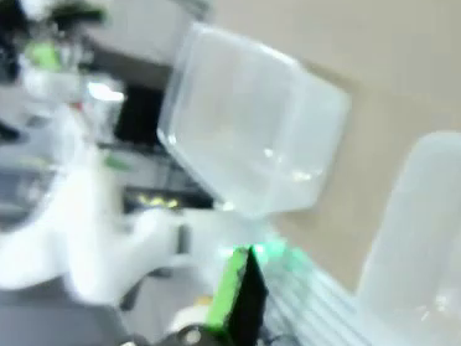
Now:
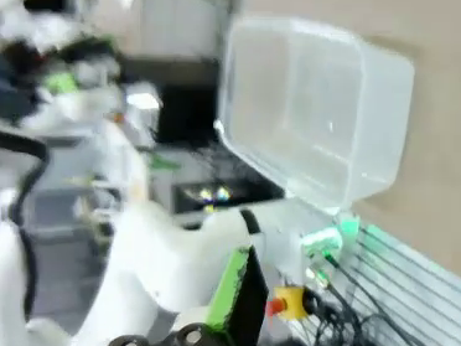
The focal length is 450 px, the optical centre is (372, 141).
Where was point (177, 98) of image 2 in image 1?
[134, 94]
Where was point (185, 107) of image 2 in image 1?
[140, 103]
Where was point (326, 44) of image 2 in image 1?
[274, 64]
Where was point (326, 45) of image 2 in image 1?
[273, 65]
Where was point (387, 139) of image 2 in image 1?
[309, 160]
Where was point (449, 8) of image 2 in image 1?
[386, 48]
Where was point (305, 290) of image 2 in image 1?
hidden
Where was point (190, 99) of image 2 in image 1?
[146, 97]
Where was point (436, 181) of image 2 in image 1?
[348, 207]
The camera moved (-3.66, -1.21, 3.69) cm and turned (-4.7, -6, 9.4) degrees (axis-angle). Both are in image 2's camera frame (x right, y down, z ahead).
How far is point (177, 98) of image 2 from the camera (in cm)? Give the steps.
Same point in image 1: (134, 94)
Lens distortion: too large to triangulate
Depth: about 171.6 cm
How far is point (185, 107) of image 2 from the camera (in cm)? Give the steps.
Same point in image 1: (140, 103)
Lens distortion: too large to triangulate
Depth: about 174.8 cm
